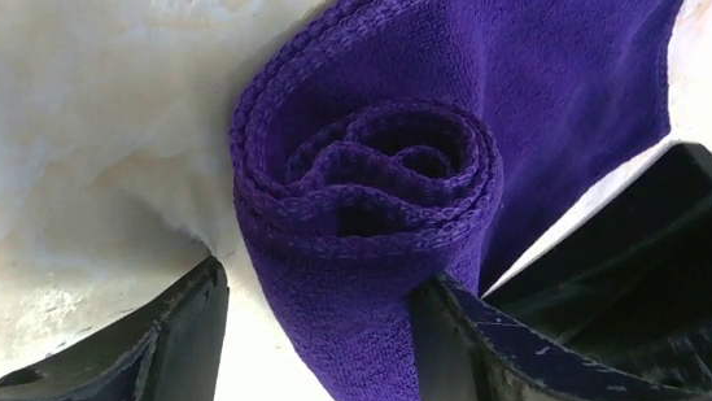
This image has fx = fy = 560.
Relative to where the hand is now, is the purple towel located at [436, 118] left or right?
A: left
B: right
B: right
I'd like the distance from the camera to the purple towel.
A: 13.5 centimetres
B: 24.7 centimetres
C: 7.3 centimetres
A: 13.5 centimetres
